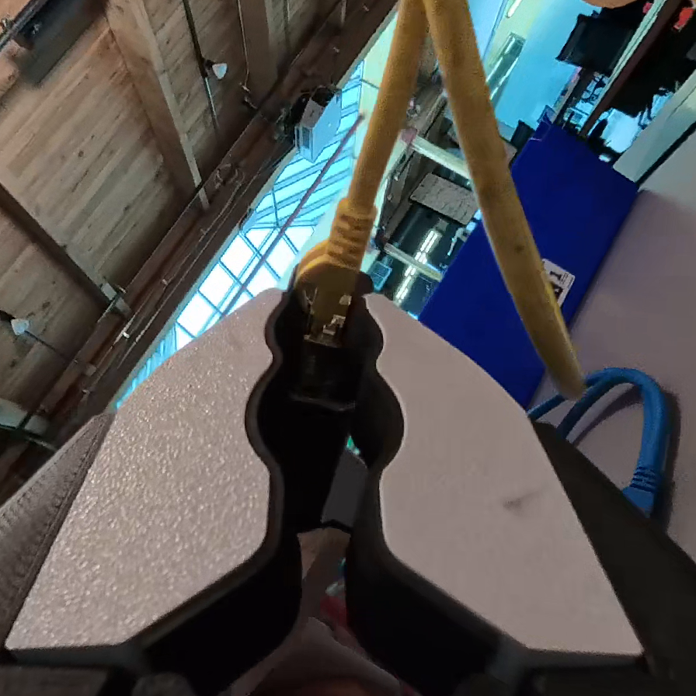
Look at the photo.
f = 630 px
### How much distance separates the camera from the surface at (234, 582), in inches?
3

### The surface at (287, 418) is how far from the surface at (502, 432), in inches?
2

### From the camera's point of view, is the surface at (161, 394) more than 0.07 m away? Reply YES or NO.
YES

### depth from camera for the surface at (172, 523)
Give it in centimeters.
8

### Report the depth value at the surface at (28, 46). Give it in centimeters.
285

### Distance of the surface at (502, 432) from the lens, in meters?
0.09

